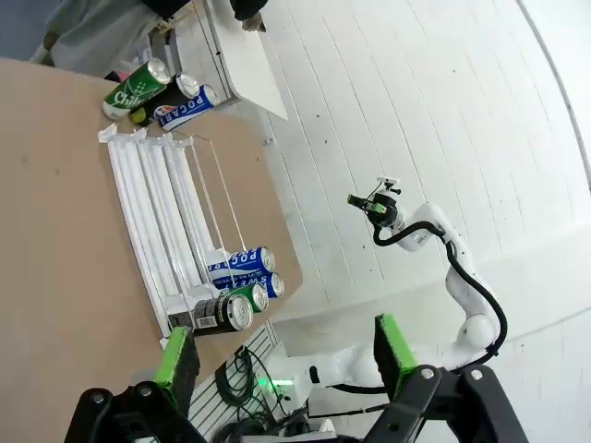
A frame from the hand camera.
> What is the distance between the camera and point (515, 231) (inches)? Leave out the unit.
68.2
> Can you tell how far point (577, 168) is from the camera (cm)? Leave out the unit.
154.0
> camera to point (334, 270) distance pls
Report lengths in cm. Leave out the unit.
210.8
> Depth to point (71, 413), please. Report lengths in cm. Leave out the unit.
30.4
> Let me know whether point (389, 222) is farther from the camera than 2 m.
no
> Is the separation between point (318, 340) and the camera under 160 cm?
no
